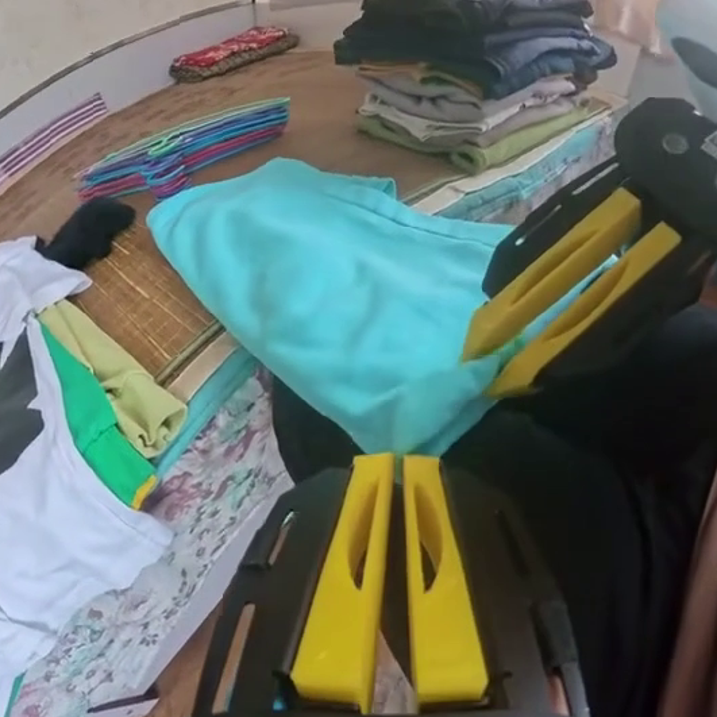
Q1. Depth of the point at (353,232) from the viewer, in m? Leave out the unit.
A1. 0.444

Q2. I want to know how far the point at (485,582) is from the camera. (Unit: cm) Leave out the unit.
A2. 6.6

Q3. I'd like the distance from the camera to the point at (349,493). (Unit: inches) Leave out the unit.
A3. 3.9

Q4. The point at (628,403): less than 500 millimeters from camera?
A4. Yes.

